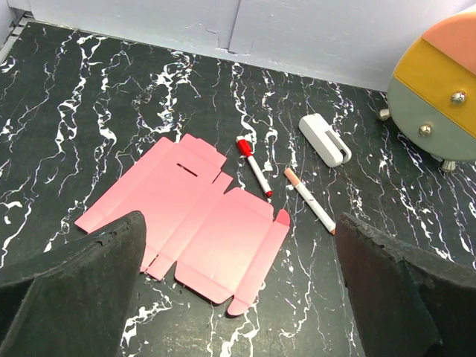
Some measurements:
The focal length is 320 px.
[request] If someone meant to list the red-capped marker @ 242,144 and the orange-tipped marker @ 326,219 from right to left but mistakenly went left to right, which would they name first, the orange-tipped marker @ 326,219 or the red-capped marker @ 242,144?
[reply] the red-capped marker
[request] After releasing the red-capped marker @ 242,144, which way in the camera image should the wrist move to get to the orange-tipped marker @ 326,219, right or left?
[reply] right
